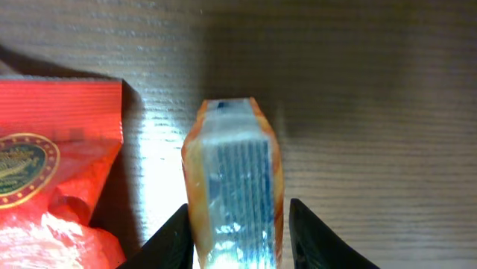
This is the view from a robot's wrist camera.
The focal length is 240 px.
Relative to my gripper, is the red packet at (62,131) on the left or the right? Left
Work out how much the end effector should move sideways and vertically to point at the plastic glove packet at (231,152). 0 cm left, 4 cm up
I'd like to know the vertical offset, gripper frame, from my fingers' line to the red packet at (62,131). 3 cm up
